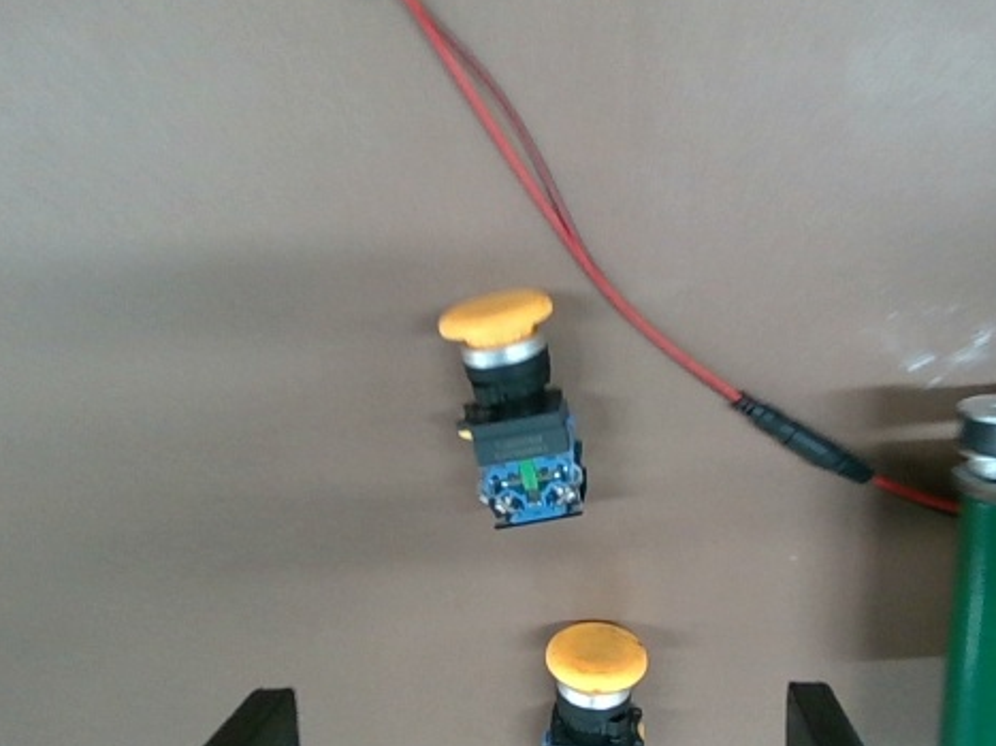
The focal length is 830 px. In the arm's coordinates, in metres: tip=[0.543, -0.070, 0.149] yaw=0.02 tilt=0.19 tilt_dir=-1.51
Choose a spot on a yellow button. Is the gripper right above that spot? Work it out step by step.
Yellow button: pixel (500, 318)
Going straight down, the gripper lands at: (566, 468)
Gap right in the image ≈ -0.020 m
Gap up in the image ≈ 0.054 m
Image right, in the arm's axes = (cos(yaw), sin(yaw)) = (cos(0.02), sin(0.02)) = (1.000, 0.020)
Image up, in the arm's axes = (-sin(yaw), cos(yaw)) = (-0.020, 1.000)
Move = gap right × image right + gap up × image up = -0.020 × (1.000, 0.020) + 0.054 × (-0.020, 1.000) = (-0.021, 0.054) m
New position = tip + move = (0.543, -0.070) + (-0.021, 0.054) = (0.522, -0.016) m
Distance to move = √((-0.021)² + 0.054²) = 0.058 m
Lined up (within 0.02 m)? 0.058 ≥ 0.02, so no
